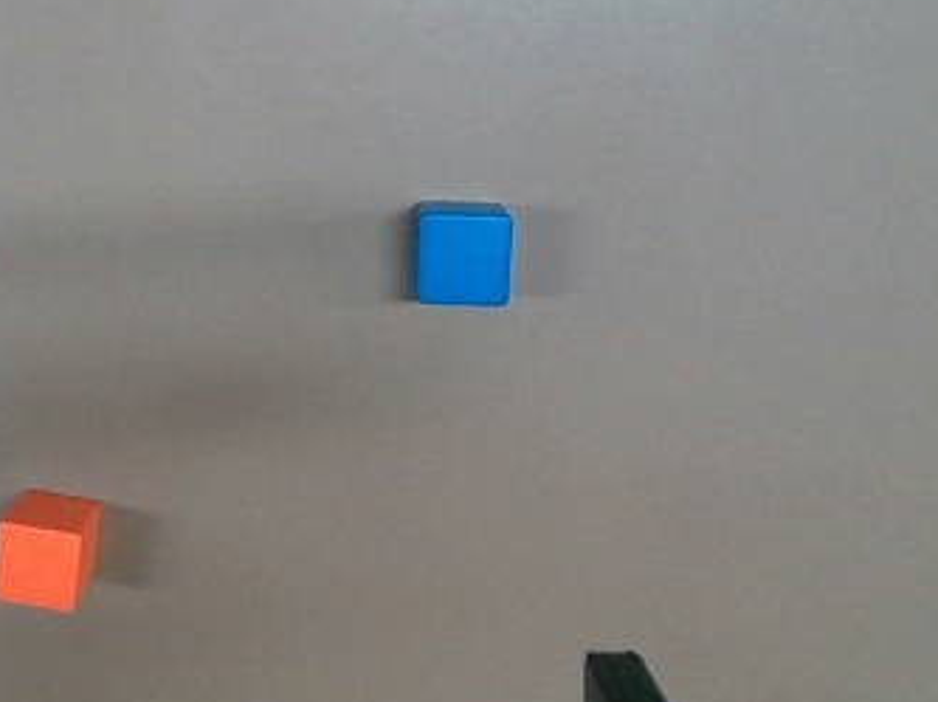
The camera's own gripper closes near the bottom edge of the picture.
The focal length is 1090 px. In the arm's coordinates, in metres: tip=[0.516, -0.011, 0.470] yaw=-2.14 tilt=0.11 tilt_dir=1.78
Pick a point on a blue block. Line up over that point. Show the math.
Blue block: at (463, 241)
Where the gripper would land: (372, 223)
Offset right in the image ≈ 0.049 m
Offset up in the image ≈ -0.003 m
Image right, in the arm's axes = (cos(yaw), sin(yaw)) = (cos(-2.14), sin(-2.14)) = (-0.539, -0.842)
Image up, in the arm's axes = (-sin(yaw), cos(yaw)) = (0.842, -0.539)
Move = offset right × image right + offset up × image up = 0.049 × (-0.539, -0.842) + (-0.003) × (0.842, -0.539) = (-0.029, -0.040) m
New position = tip + move = (0.516, -0.011) + (-0.029, -0.040) = (0.487, -0.051) m
Distance to move = √((-0.029)² + (-0.040)²) = 0.049 m
Already lined up (within 0.02 m)? 0.049 ≥ 0.02, so no
